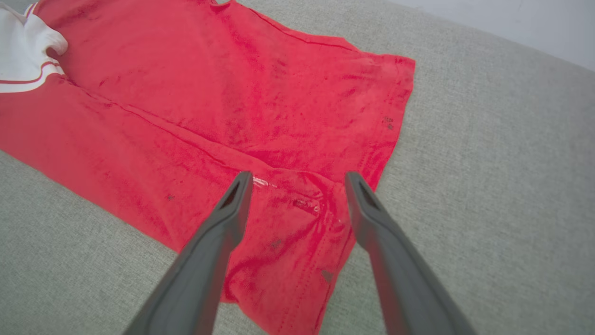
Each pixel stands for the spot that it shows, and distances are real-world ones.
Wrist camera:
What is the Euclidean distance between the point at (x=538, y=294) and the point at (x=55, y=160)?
Estimated: 371 mm.
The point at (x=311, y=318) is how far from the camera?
134 mm.
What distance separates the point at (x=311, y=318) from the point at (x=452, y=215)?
Roughly 119 mm in a straight line.
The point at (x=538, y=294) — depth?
146 mm from the camera.
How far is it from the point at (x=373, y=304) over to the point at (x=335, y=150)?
They're about 106 mm apart.
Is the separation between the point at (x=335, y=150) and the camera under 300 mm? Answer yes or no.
yes
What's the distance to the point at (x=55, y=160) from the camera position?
Approximately 180 mm.
